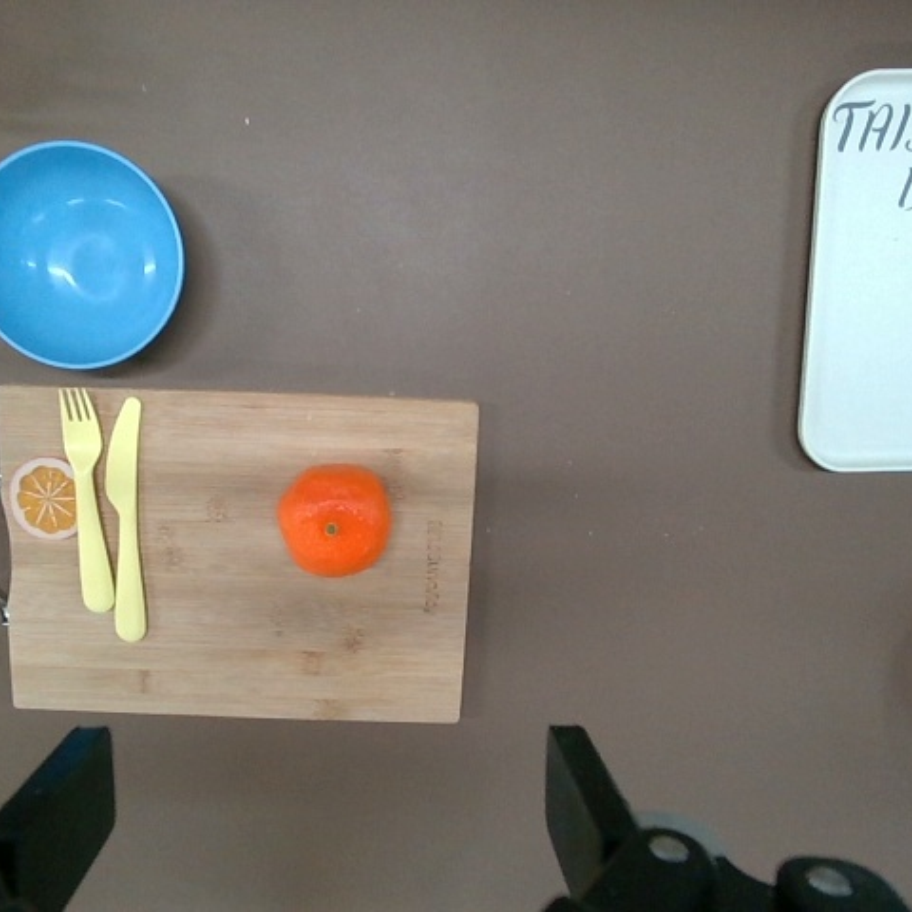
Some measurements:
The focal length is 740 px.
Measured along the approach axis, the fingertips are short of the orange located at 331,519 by 291 millimetres.
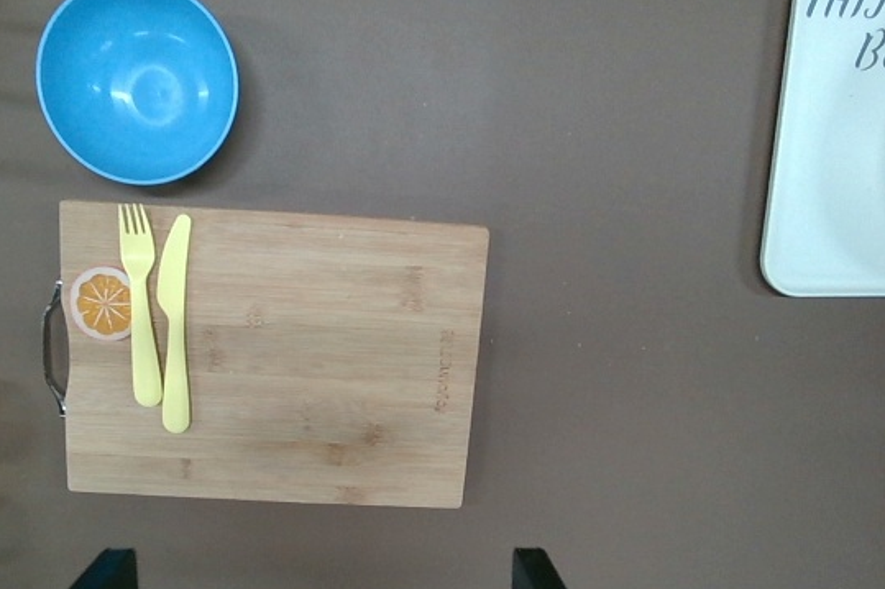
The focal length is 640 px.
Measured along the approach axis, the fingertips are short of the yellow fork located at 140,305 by 329 millimetres.
